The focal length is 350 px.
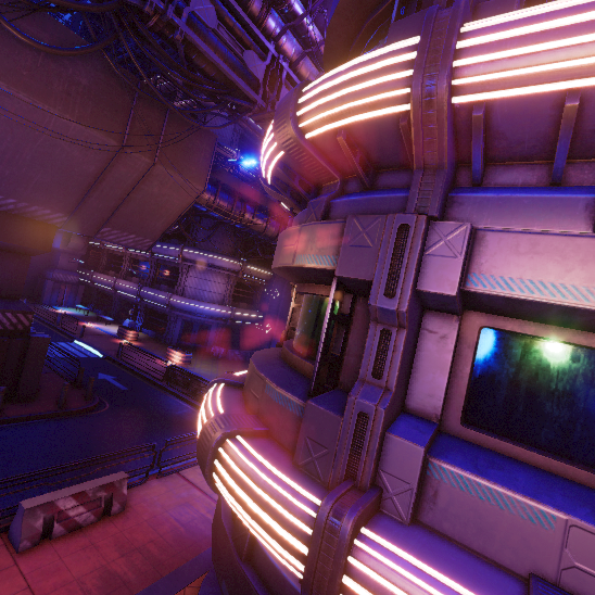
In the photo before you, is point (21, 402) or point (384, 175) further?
point (21, 402)

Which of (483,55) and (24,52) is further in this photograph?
(24,52)

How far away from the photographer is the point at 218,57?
1214 cm

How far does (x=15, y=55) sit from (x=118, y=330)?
80.7 ft

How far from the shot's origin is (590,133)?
122 inches

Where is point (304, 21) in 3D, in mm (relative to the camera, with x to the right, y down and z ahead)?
(269, -11318, 13746)

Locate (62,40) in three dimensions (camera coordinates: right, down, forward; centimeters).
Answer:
(-760, -831, 1046)

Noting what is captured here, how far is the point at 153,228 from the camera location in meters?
17.0

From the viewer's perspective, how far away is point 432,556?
10.3ft

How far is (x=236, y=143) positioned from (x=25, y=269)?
31.3 metres

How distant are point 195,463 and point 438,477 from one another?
36.8ft

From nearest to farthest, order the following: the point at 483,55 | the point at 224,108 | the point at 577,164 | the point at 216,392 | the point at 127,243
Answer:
the point at 483,55, the point at 577,164, the point at 216,392, the point at 224,108, the point at 127,243

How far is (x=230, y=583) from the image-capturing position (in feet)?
15.8

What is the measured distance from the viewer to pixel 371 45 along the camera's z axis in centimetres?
594

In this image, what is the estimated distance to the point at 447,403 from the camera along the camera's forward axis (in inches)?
160

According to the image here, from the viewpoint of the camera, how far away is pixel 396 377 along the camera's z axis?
3709 millimetres

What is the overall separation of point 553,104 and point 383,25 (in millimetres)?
4020

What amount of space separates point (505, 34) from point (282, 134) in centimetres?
264

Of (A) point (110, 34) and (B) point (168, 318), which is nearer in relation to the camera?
(A) point (110, 34)

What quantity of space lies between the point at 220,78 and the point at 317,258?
463 inches

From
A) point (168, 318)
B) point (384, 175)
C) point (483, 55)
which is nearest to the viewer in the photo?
point (483, 55)

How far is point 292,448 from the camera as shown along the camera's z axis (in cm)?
437

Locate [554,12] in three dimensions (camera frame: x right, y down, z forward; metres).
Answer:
(2.01, -2.25, 2.75)
